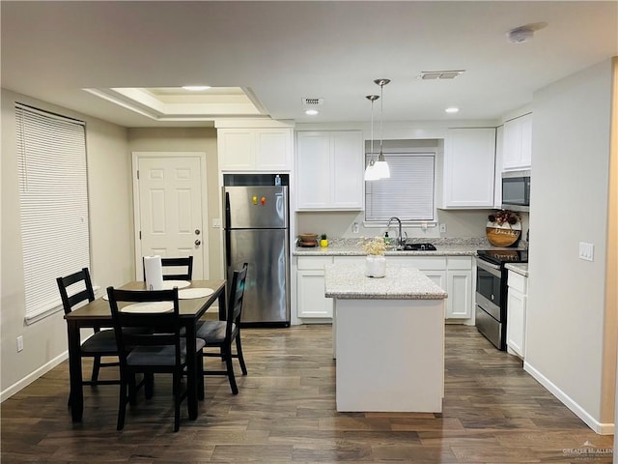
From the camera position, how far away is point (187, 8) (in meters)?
1.90

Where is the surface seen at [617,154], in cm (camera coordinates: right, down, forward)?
(188, -47, 265)

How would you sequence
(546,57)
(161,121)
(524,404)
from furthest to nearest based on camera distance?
(161,121)
(524,404)
(546,57)

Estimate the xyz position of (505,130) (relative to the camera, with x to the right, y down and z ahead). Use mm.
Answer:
(2108, -1093, 4672)

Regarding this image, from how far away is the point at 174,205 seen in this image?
5.38m

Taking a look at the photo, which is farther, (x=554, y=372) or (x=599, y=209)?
(x=554, y=372)

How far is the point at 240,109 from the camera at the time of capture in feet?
15.5

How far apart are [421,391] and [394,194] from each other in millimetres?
2988

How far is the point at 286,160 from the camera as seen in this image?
4.91 meters

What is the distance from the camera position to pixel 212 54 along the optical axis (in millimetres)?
2549

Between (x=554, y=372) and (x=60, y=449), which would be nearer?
(x=60, y=449)

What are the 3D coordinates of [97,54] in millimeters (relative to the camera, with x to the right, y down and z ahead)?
(-1230, -1029, 2527)

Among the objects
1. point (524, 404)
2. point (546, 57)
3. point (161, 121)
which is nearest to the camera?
point (546, 57)

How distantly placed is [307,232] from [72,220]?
2.64 meters

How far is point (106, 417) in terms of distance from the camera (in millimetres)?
3021

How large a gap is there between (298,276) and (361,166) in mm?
1481

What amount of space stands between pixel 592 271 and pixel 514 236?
2160 millimetres

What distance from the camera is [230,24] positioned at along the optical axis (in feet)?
6.85

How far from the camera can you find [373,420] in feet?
9.64

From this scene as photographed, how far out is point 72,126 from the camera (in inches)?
166

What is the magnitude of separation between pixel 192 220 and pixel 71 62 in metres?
2.86

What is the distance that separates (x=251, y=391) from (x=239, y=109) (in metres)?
2.90

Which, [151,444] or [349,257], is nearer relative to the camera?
[151,444]
